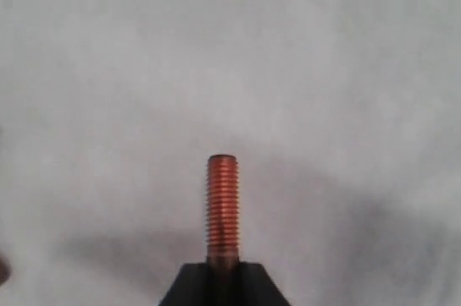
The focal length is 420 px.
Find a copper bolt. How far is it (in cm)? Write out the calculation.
Position in the image: (223, 205)
Opposite edges: (222, 155), (222, 257)
Size in the image = 257 - 155 = 102 px
Physical size ≈ 2.7 cm
Depth = focal length · physical size / size in the image = 420 · 2.7 / 102 = 11.1 cm
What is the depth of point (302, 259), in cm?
14.1
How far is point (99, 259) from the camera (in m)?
0.154
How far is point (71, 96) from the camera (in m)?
0.148
